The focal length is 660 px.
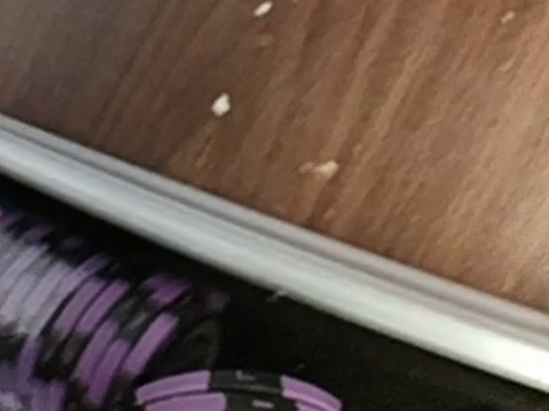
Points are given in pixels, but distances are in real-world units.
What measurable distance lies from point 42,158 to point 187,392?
58mm

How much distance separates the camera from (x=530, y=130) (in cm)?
11.8

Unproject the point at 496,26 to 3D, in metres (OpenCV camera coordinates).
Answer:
(0.043, -0.033, 0.118)

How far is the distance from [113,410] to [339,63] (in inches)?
3.07

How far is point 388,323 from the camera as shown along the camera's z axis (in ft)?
0.33

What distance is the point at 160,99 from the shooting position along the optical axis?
14.0 cm

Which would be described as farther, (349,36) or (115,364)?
(349,36)

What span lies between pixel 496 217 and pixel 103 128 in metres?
0.09

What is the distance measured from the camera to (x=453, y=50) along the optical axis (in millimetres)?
121

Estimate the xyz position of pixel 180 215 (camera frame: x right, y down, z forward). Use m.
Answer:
(-0.016, 0.002, 0.110)

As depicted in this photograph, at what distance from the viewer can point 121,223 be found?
0.11 metres

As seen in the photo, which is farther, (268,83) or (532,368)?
(268,83)

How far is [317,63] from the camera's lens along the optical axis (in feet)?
0.42

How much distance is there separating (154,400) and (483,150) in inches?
2.97

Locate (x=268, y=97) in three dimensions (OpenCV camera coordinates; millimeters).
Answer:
(-1, -22, 133)

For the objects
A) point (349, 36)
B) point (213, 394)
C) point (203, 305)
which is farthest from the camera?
point (349, 36)

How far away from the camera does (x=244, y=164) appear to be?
0.14 m

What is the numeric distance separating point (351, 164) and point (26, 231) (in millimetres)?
62

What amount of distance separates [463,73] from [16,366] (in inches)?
3.75

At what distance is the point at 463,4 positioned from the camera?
0.392 ft

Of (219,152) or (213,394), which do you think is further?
(219,152)

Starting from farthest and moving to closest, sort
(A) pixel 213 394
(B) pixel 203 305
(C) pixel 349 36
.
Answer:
(C) pixel 349 36 → (B) pixel 203 305 → (A) pixel 213 394

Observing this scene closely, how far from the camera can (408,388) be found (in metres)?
0.11
